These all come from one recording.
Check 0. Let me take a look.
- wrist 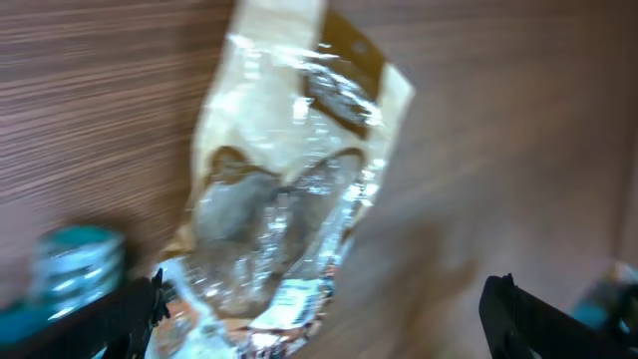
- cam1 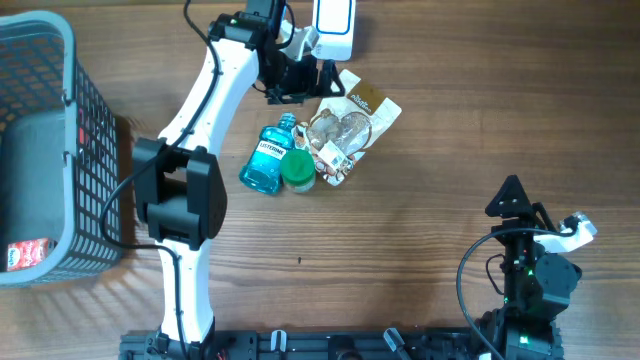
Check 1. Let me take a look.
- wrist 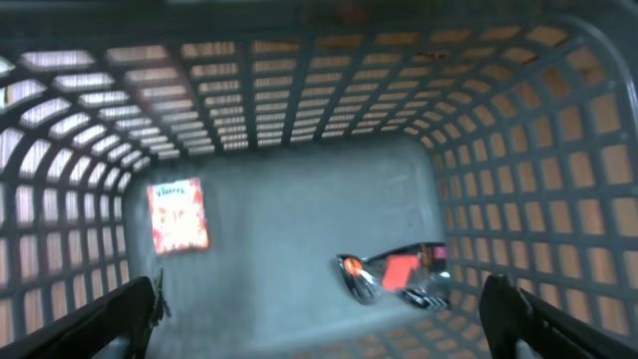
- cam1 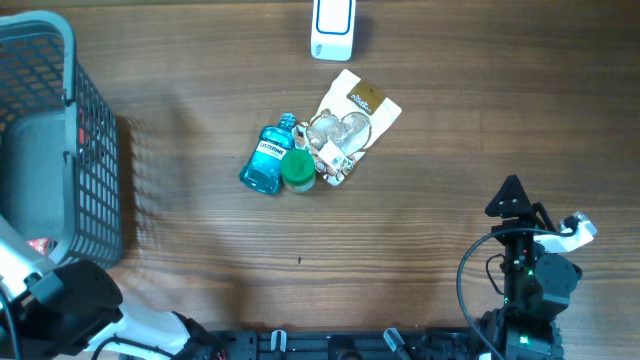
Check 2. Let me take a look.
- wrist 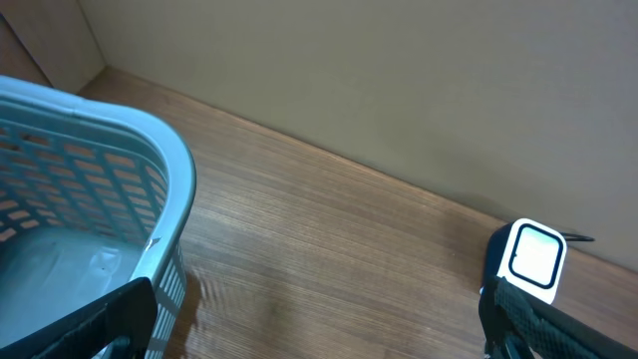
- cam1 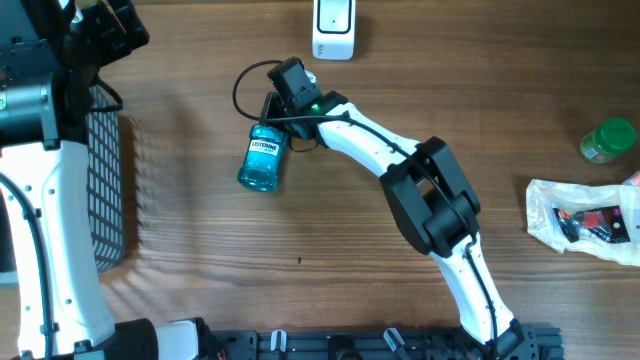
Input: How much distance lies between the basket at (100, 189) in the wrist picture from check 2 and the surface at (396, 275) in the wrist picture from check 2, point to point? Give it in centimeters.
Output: 41.3 cm or so.
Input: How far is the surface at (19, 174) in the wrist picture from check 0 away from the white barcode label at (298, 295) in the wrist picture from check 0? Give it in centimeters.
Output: Best guess: 17.7 cm.
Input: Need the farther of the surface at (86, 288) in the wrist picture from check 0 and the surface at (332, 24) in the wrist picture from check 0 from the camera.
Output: I'd go with the surface at (332, 24) in the wrist picture from check 0.
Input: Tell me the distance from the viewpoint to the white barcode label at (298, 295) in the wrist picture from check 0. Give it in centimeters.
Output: The depth is 24.0 cm.
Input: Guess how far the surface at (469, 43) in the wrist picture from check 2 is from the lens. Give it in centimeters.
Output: Maybe 37.4 cm.
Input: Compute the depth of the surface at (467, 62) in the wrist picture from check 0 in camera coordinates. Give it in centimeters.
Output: Somewhere near 29.5 cm.
